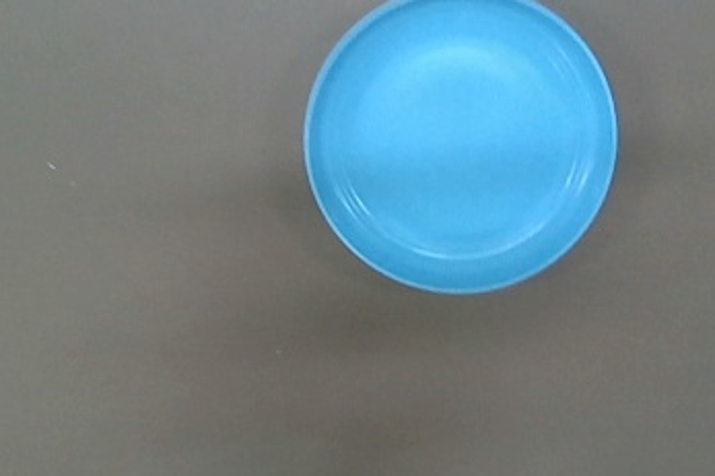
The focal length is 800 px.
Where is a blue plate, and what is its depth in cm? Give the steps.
Pixel: (462, 112)
Edge pixels: (305, 138), (617, 138)
Size in pixels = 617 - 305 = 312 px
Physical size ~ 19.6 cm
Depth = focal length * physical size / size in pixels = 800 * 19.6 / 312 = 50.3 cm
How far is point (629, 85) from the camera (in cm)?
51.7
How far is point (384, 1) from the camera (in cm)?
50.7
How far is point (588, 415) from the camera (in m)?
0.587
